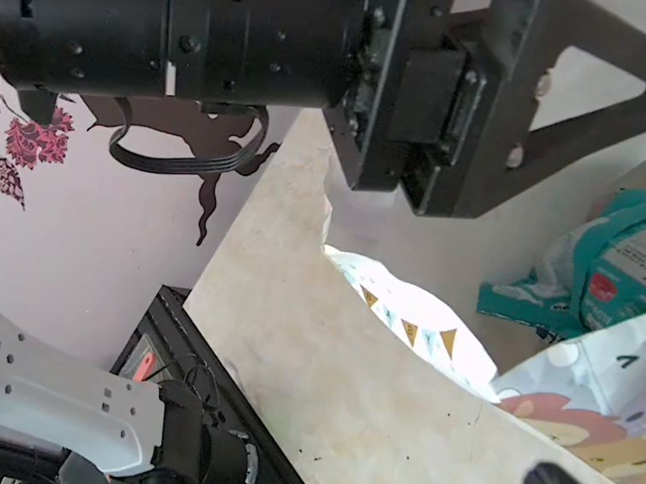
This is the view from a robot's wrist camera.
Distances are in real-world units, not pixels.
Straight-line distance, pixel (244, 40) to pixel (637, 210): 0.280 metres.
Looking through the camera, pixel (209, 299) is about 0.761 metres away.
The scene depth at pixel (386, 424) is 0.533 metres.
